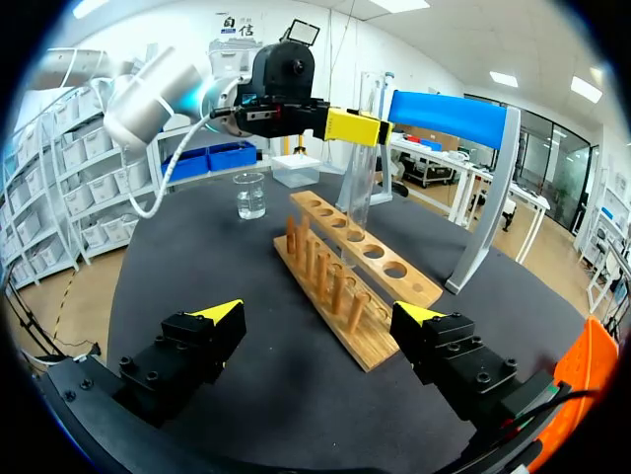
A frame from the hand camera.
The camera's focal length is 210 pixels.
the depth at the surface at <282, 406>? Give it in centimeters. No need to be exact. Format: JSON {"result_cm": 13}
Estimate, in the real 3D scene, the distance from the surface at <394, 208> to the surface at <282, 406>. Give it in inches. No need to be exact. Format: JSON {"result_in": 18}
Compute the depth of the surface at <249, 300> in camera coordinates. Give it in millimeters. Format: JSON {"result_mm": 240}
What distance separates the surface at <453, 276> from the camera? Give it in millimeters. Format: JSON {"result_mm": 251}
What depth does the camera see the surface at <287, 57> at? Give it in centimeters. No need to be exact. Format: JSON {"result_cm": 16}
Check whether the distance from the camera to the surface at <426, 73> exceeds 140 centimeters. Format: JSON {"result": true}
